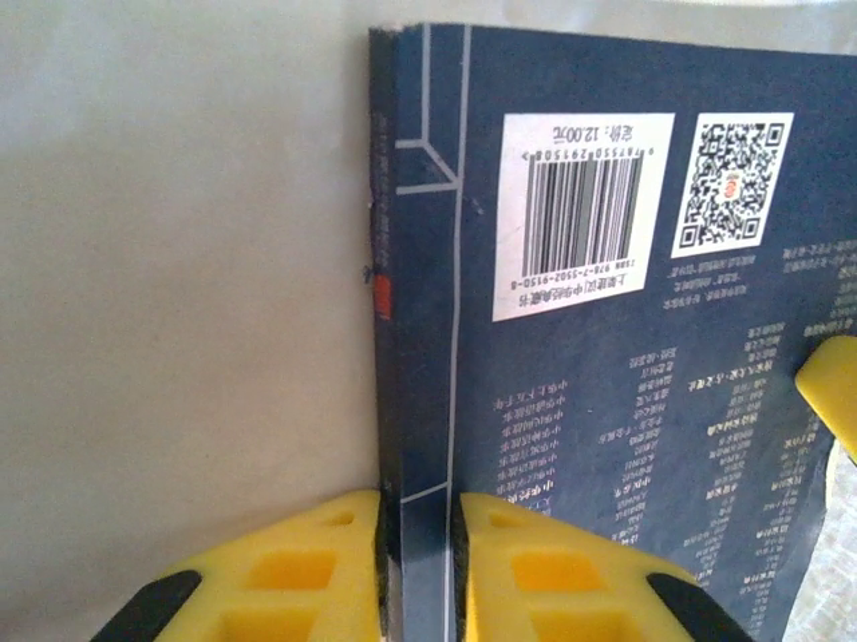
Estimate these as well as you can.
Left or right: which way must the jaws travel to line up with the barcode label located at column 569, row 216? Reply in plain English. With respect to the fingers, the barcode label located at column 569, row 216 is located on the right.
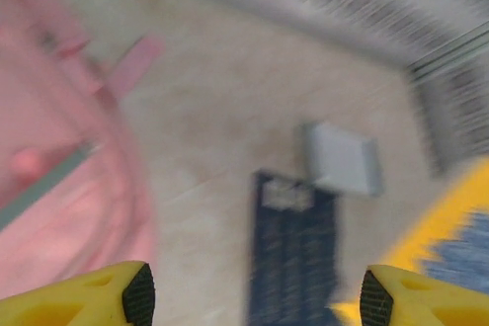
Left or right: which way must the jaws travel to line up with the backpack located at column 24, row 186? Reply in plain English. With respect to the fingers, the backpack located at column 24, row 186 is located on the left.
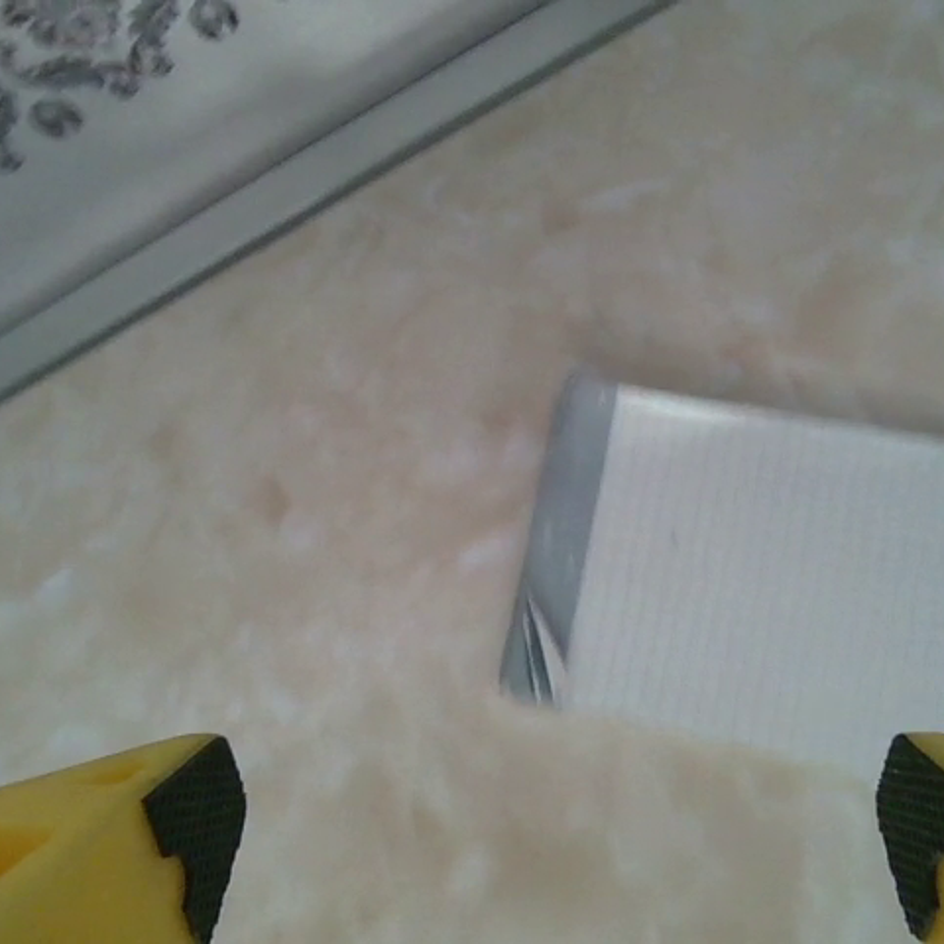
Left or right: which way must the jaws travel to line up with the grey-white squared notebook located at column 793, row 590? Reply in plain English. With respect to the fingers, the grey-white squared notebook located at column 793, row 590 is located on the right.
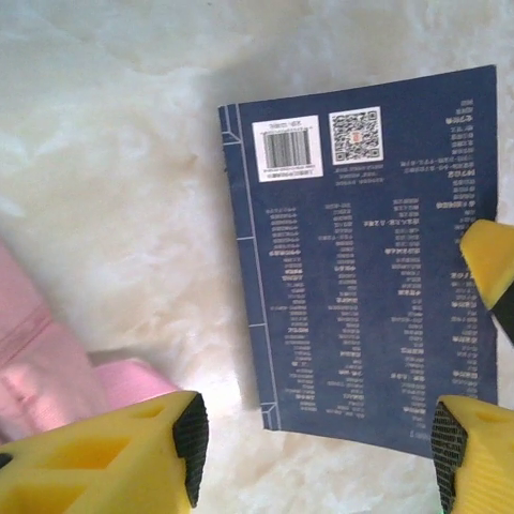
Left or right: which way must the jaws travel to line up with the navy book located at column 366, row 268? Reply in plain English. With respect to the fingers, the navy book located at column 366, row 268 is located on the right.
